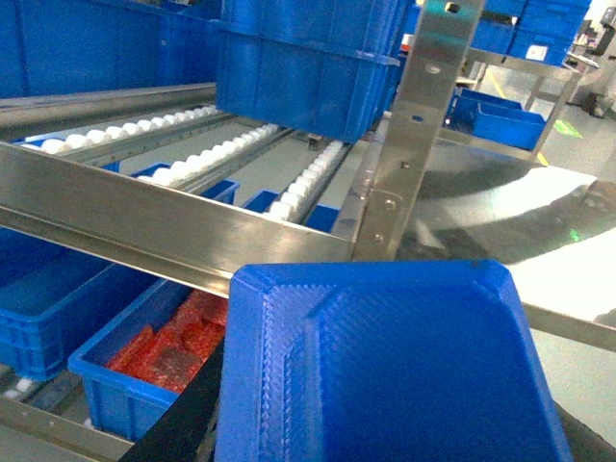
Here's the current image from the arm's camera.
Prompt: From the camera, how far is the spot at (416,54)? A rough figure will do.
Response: about 14 in

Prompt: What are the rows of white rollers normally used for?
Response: Sliding bins or boxes along

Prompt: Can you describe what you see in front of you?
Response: A large blue object fills the bottom of my view, in front of a metal frame with rows of white rollers. Blue bins sit on and below the frame, and one of the lower ones has something red in it. To the right there is a shiny metal surface, with more blue items in the background.

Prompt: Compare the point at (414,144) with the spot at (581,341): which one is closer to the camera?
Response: the point at (414,144)

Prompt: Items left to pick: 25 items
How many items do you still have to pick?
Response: I have 25 items left to pick.

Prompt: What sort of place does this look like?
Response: An industrial or warehouse workspace

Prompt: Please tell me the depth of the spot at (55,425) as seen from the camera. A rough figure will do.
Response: about 27 in

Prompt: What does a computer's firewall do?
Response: Blocks unwanted network traffic

